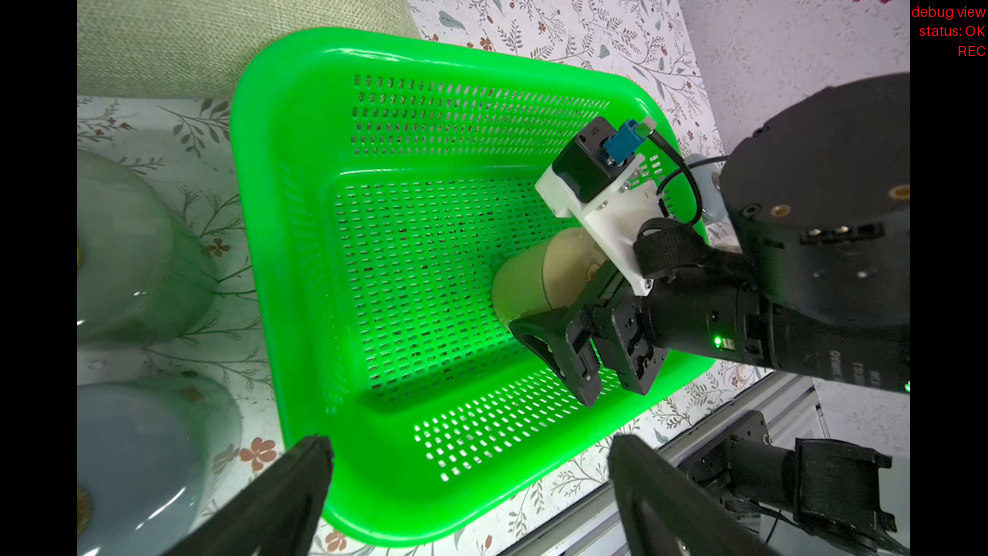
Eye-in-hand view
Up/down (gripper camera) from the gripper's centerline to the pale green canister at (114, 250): up
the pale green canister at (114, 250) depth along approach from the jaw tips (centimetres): 5.6
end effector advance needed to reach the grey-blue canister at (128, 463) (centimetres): 1.5
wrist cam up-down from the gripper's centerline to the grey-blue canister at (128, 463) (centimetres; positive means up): -2.9
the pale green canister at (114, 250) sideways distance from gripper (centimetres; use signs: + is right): -15.1
